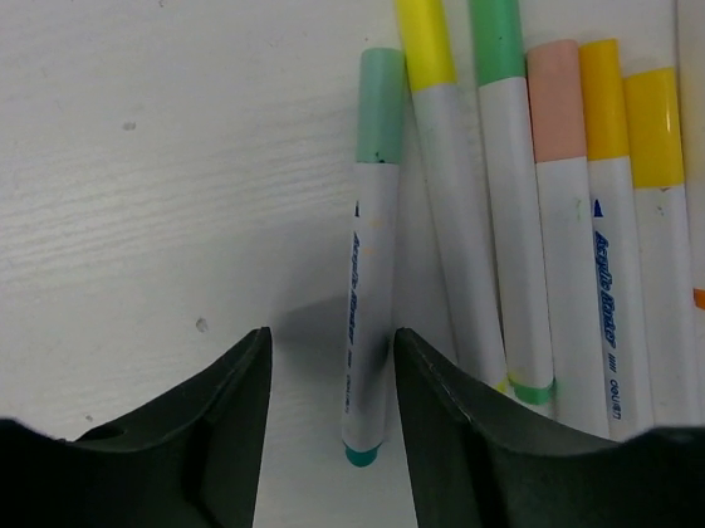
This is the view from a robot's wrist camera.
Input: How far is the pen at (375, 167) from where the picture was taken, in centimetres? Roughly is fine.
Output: Approximately 14 centimetres.
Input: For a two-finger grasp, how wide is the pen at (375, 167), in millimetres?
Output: The pen at (375, 167): about 13 millimetres.
